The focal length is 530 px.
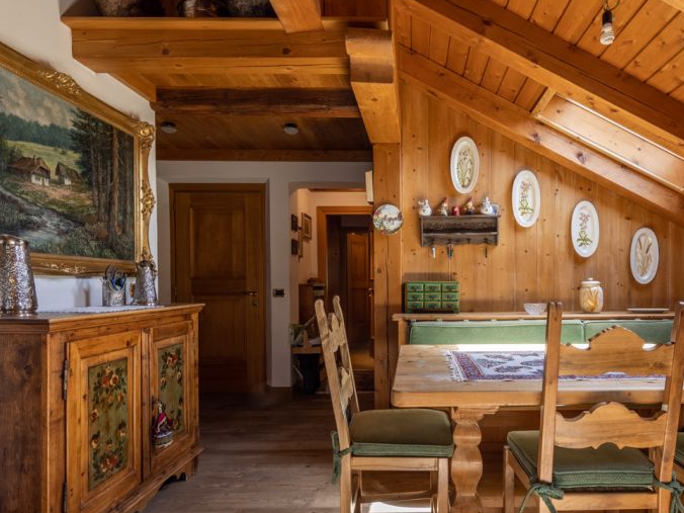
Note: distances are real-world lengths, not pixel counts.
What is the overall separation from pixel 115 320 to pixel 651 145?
331 centimetres

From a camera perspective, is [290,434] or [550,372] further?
[290,434]

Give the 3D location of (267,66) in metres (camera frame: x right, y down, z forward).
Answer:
(-0.32, -0.90, 2.73)

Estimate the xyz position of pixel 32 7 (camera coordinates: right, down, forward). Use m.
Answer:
(-1.26, -1.03, 2.56)

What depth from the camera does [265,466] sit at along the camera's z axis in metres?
3.16

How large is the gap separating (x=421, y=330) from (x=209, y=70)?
195 cm

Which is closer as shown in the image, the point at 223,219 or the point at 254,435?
the point at 254,435

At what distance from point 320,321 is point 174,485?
63.5 inches

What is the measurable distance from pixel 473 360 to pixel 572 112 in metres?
2.08

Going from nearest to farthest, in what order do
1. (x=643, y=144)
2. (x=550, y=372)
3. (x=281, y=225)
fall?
(x=550, y=372), (x=643, y=144), (x=281, y=225)

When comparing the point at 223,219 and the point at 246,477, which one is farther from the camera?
the point at 223,219

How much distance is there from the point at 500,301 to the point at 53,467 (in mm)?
3023

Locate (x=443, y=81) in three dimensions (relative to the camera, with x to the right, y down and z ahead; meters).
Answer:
(0.74, -1.20, 3.73)

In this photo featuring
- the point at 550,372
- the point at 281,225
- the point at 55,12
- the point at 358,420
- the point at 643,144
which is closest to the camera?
the point at 550,372

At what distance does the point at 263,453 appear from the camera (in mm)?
3421

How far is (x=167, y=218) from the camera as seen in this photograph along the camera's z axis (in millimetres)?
5461

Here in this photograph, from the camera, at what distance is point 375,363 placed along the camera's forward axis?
3820 millimetres

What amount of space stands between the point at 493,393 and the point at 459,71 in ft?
8.32

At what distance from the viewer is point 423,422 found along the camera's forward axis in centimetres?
215

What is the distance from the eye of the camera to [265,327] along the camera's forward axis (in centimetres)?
526

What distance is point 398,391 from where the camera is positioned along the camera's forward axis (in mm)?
1671

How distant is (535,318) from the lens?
3390 mm

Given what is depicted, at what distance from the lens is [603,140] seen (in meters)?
3.42
